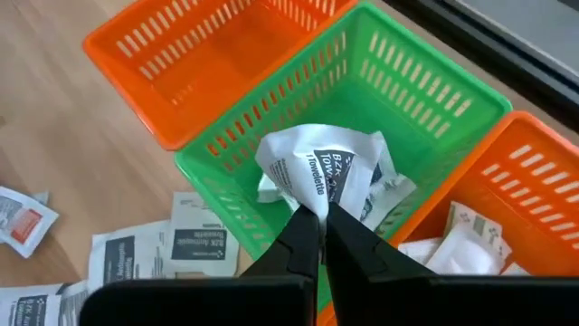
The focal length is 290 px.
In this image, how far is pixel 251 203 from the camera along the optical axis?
202 millimetres

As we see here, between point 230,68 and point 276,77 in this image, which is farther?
point 230,68

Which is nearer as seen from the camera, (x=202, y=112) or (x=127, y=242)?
(x=127, y=242)

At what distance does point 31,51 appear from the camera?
26.6cm

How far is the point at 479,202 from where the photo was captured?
7.49 inches

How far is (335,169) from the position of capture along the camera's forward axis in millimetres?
109

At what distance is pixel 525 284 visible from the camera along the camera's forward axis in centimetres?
3.5

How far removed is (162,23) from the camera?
214 mm

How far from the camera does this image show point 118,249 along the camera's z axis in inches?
7.89

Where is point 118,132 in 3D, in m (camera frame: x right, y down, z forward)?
(-0.140, -0.025, 0.232)

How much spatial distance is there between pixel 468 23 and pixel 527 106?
7.5 centimetres

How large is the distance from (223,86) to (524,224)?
23.0 centimetres

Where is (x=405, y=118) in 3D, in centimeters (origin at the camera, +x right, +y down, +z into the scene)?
(8.0, -3.3, 21.1)

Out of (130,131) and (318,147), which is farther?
(130,131)

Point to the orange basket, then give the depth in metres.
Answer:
[519, 217], 0.185 metres

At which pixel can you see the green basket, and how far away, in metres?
(425,100), 0.190 metres

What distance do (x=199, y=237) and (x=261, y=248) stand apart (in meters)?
0.071

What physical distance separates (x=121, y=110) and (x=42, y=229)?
103 millimetres

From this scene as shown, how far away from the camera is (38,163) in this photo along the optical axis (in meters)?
0.229
